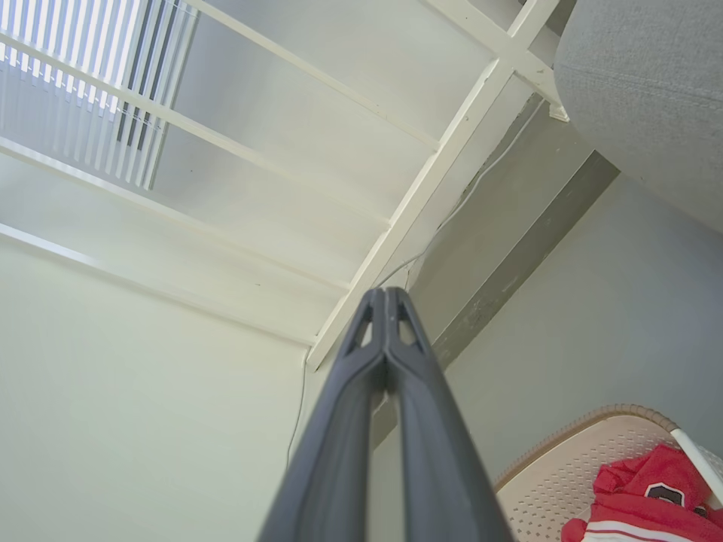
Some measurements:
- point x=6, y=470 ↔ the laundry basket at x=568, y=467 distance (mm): 1010
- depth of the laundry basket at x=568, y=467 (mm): 389
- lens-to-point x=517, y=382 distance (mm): 639
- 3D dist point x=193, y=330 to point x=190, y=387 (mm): 133
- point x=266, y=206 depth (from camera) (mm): 999
